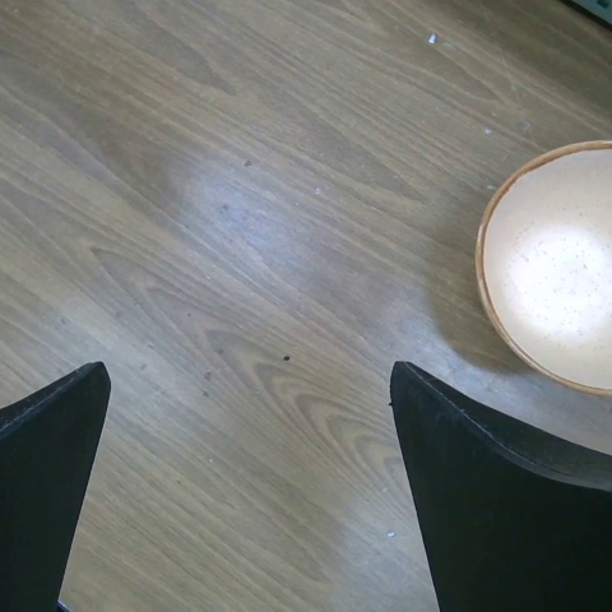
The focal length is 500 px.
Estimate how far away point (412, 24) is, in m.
0.298
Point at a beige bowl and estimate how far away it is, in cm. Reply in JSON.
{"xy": [574, 247], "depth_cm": 26.7}
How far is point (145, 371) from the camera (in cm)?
30.3
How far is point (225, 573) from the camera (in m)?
0.289
